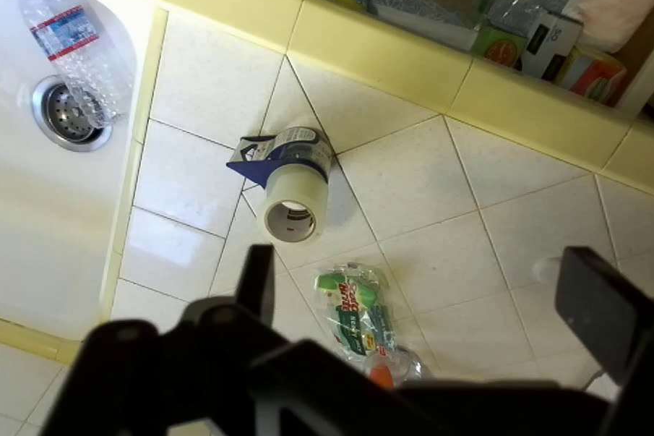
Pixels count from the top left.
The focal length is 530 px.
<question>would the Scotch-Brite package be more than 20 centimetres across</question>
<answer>no</answer>
